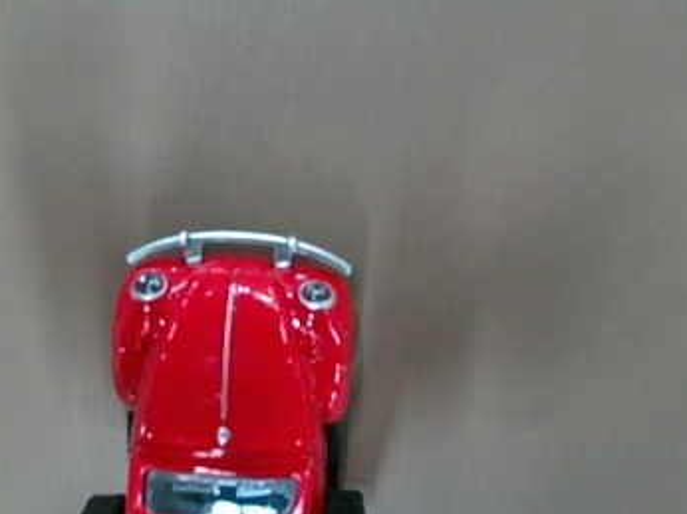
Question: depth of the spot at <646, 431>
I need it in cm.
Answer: 15.9 cm

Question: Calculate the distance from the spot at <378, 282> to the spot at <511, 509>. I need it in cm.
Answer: 5.5 cm

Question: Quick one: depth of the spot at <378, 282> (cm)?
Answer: 15.1 cm

